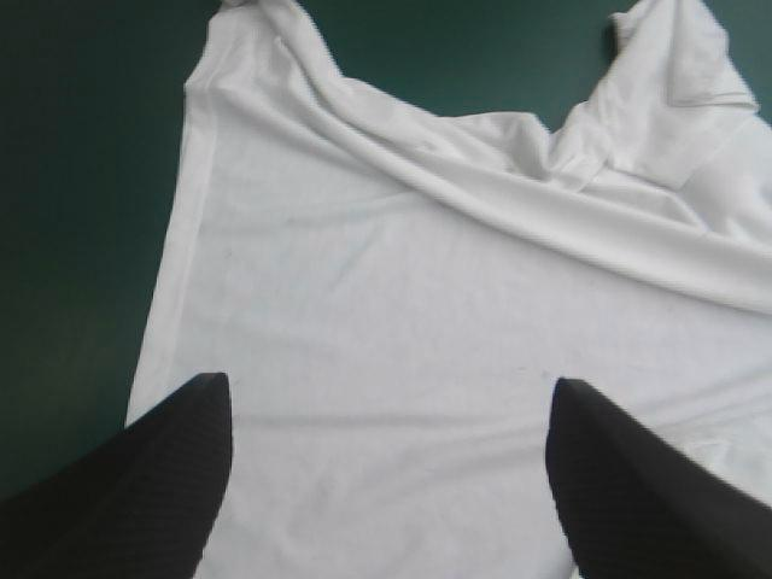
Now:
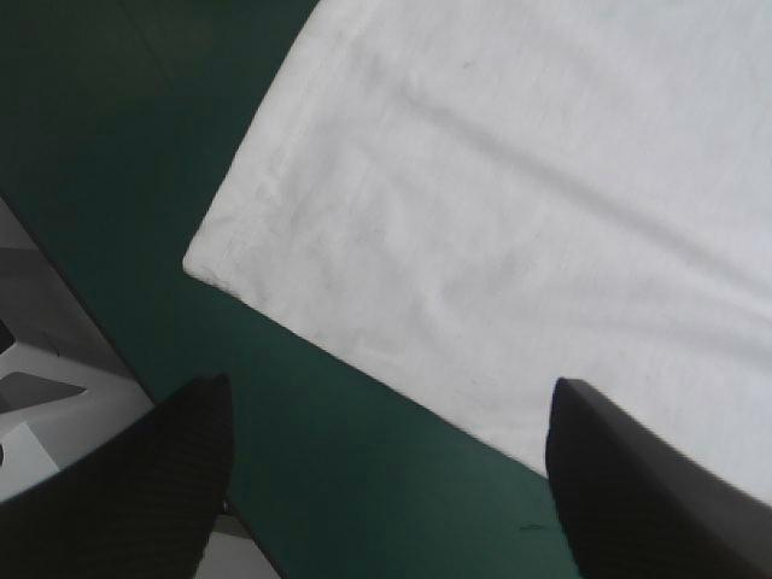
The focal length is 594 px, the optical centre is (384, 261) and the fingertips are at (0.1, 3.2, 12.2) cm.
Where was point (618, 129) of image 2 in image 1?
[340, 373]
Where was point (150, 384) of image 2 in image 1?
out of view
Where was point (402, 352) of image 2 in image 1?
out of view
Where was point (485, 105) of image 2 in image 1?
[259, 401]
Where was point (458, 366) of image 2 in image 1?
out of view
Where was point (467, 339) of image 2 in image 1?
[320, 557]
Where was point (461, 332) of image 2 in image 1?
[313, 554]
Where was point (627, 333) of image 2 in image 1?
[413, 492]
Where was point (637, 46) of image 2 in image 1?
[326, 320]
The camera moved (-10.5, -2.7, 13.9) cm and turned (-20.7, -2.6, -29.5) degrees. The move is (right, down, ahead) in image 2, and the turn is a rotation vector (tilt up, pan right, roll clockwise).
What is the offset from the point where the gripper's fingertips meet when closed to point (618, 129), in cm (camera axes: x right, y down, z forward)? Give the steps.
Match in image 1: (340, 373)
Lens distortion: small
Corrected for the turn = (340, 373) rotated by (20.7, 2.6, 29.5) degrees = (371, 136)
Shift in x = 371 − 618 = -247 px
Pixels from centre = 371 − 384 = -13 px
Depth = (focal length × move right − pixels from centre × move ahead) / shift = (594 × (-10.5) − (-13) × 13.9) / (-247) = (-6237 − (-180.7)) / (-247) = -6056.3 / (-247) = 24.5 cm
Right of the camera ≈ 9.5 cm
Down from the camera ≈ -5.4 cm
From the fingertips = (right, down, depth) − fingertips = (9.5, -5.4, 24.5) − (0.1, 3.2, 12.2) = (9.4, -8.6, 12.3) cm
Would the fingertips close on that exact spot? no
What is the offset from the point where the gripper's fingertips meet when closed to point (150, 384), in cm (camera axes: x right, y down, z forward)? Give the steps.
Match in image 1: out of view, so can't triangulate
Depth by eye ≈ 26.5 cm
Right of the camera = (x − centre x) × depth / focal length = (150 − 384) × 26.5 / 594 = -10.4 cm
Down from the camera = (y − centre y) × depth / focal length = (384 − 261) × 26.5 / 594 = 5.5 cm
From the fingertips = (right, down, depth) − fingertips = (-10.4, 5.5, 26.5) − (0.1, 3.2, 12.2) = (-10.5, 2.3, 14.3) cm
Would the fingertips close on that exact spot? no
